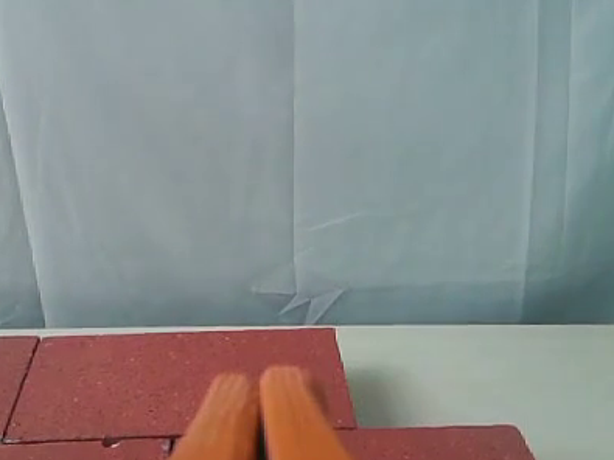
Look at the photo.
Query: What's the length of the vector from the spot at 129,330 to the bricks at 84,429 (centimeters)? Round it. Don't use digits.
Result: Twenty-three centimetres
Query: What's the length of the vector from the spot at 81,415 to the spot at 420,297 (centimeters)? Round it. Don't use digits.
Result: Thirty-six centimetres
Query: What's the length of the vector from the spot at 353,13 to the spot at 611,198 (centimeters)? Round it. Don't use digits.
Result: Twenty-nine centimetres
